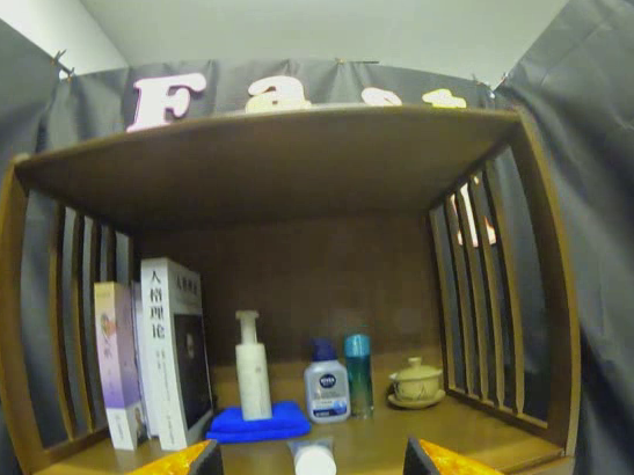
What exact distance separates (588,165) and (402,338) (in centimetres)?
102.0

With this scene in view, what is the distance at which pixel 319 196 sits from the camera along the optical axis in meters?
0.56

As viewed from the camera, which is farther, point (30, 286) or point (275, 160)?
point (30, 286)

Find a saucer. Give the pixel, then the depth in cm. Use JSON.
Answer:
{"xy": [416, 403], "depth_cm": 48.3}

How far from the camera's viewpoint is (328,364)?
0.49 m

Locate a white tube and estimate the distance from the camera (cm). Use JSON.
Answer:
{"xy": [314, 462], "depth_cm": 27.3}

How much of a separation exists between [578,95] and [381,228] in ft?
3.73

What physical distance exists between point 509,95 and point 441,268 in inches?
59.35

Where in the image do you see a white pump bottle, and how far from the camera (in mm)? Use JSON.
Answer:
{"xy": [253, 367], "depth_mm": 485}

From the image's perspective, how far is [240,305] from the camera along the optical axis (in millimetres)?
612

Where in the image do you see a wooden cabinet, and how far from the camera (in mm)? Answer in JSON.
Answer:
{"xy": [285, 165], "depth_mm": 443}

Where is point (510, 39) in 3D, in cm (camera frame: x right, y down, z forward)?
(150.3, -190.7, 235.5)

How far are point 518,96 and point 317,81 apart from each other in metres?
0.94

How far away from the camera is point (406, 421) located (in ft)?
1.45

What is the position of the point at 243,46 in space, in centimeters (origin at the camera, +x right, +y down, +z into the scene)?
(-53.0, -165.9, 246.6)

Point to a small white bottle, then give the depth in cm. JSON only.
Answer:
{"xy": [327, 384], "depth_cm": 47.5}

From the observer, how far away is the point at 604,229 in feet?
3.03

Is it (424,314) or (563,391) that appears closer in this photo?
(563,391)

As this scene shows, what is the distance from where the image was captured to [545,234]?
32.9cm

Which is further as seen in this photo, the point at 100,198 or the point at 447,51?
the point at 447,51

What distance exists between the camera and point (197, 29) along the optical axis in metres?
2.45

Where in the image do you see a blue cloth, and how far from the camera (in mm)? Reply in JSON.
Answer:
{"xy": [257, 425], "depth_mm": 414}

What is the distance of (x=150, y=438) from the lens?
0.39m
